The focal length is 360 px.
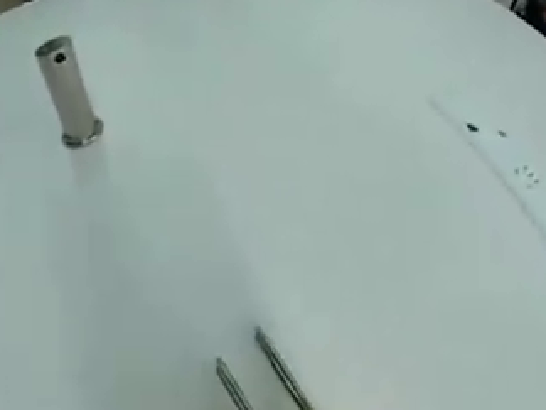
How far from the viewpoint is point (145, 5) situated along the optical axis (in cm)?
32.2

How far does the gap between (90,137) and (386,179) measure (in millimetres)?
170

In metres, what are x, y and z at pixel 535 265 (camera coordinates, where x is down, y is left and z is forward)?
(0.028, -0.162, 0.174)

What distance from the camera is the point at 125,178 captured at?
0.176 m

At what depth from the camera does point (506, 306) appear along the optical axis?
155 millimetres

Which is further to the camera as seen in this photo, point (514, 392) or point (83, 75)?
point (83, 75)

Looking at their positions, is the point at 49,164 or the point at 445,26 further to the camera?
the point at 445,26

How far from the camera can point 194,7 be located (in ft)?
1.040

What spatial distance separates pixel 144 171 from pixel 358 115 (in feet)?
0.451

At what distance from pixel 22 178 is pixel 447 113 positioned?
292 mm

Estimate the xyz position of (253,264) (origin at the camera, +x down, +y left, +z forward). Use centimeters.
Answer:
(2.6, 0.8, 15.4)

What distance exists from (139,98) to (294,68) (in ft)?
0.368

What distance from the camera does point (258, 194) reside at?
177 mm

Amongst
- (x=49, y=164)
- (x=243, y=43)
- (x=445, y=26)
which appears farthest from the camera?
(x=445, y=26)

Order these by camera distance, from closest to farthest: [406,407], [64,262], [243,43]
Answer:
[406,407]
[64,262]
[243,43]

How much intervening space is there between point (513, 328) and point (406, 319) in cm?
6.8

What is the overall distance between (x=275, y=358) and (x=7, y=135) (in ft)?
0.731

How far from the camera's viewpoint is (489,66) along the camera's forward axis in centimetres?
33.4

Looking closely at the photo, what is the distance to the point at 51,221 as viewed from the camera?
156 mm

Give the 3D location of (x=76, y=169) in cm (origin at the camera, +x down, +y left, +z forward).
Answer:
(-2.4, 10.7, 17.8)

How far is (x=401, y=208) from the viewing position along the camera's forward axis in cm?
18.3

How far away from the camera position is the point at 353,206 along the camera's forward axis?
17.9cm

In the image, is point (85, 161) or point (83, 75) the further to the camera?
point (83, 75)
